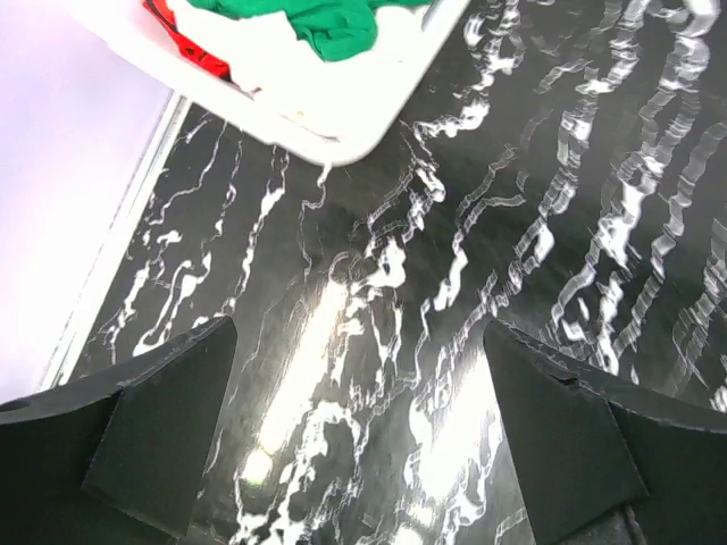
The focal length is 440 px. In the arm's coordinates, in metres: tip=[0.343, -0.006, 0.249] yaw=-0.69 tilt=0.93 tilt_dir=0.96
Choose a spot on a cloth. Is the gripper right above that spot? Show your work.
Cloth: at (210, 61)
Spot straight below the gripper: (390, 315)
Offset right in the image ≈ -0.134 m
Offset up in the image ≈ 0.189 m
Image right, in the arm's axes = (cos(yaw), sin(yaw)) = (cos(-0.69), sin(-0.69)) = (0.771, -0.637)
Image up, in the arm's axes = (-sin(yaw), cos(yaw)) = (0.637, 0.771)
Move = offset right × image right + offset up × image up = -0.134 × (0.771, -0.637) + 0.189 × (0.637, 0.771) = (0.017, 0.231) m
New position = tip + move = (0.343, -0.006) + (0.017, 0.231) = (0.360, 0.225) m
Length of the move = √(0.017² + 0.231²) = 0.232 m
Lined up (within 0.02 m)? 0.232 ≥ 0.02, so no
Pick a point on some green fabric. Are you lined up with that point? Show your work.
Green fabric: at (339, 27)
Spot straight below the gripper: (390, 315)
Offset right in the image ≈ -0.037 m
Offset up in the image ≈ 0.211 m
Image right, in the arm's axes = (cos(yaw), sin(yaw)) = (cos(-0.69), sin(-0.69)) = (0.771, -0.637)
Image up, in the arm's axes = (-sin(yaw), cos(yaw)) = (0.637, 0.771)
Move = offset right × image right + offset up × image up = -0.037 × (0.771, -0.637) + 0.211 × (0.637, 0.771) = (0.106, 0.186) m
New position = tip + move = (0.343, -0.006) + (0.106, 0.186) = (0.449, 0.180) m
Length of the move = √(0.106² + 0.186²) = 0.214 m
Lined up (within 0.02 m)? 0.214 ≥ 0.02, so no
